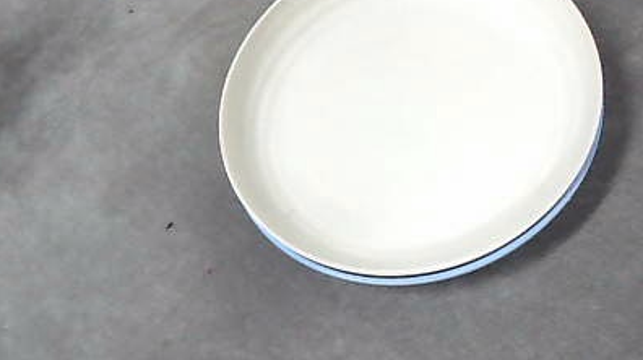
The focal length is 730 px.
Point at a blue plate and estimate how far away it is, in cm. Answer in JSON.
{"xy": [411, 279], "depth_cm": 36.6}
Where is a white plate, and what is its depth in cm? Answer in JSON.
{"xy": [414, 106], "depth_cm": 41.6}
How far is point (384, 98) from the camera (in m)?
0.425
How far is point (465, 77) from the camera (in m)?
0.414
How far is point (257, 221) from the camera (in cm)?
39.4
